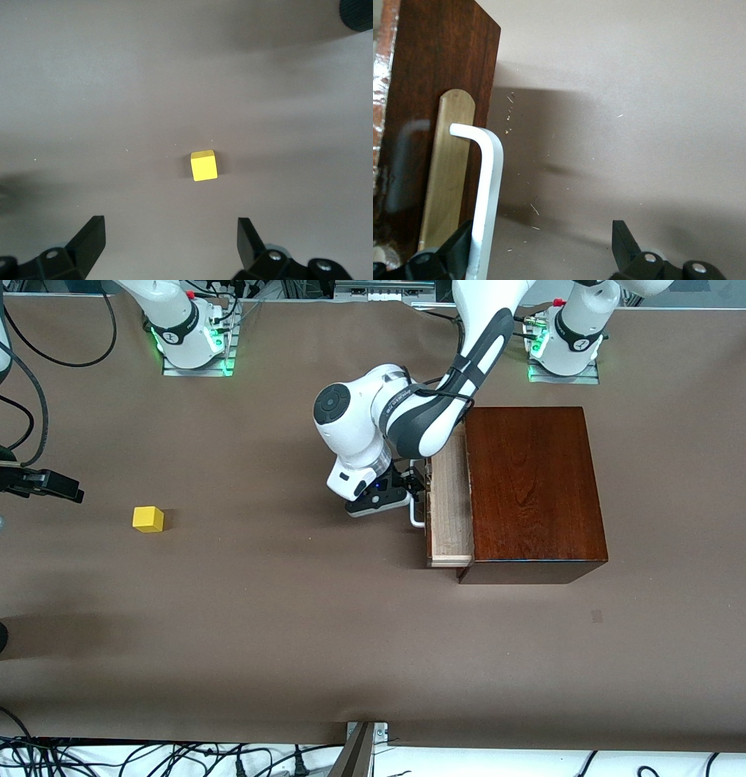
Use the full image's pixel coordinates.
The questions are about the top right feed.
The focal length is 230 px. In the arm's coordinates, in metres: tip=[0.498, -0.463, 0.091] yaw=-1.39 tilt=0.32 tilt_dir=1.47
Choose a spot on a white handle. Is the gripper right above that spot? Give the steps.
White handle: at (486, 192)
Going straight down, the gripper lands at: (579, 195)
Gap right in the image: about -0.020 m
Gap up in the image: about 0.034 m
Image right, in the arm's axes = (cos(yaw), sin(yaw)) = (cos(-1.39), sin(-1.39)) = (0.180, -0.984)
Image up, in the arm's axes = (-sin(yaw), cos(yaw)) = (0.984, 0.180)
Move = gap right * image right + gap up * image up = -0.020 * (0.180, -0.984) + 0.034 * (0.984, 0.180) = (0.030, 0.026) m
Goal = tip + move = (0.498, -0.463) + (0.030, 0.026) = (0.528, -0.437) m
Distance to move = sqrt(0.030^2 + 0.026^2) = 0.040 m
Lined up (within 0.02 m)? 0.040 >= 0.02, so no
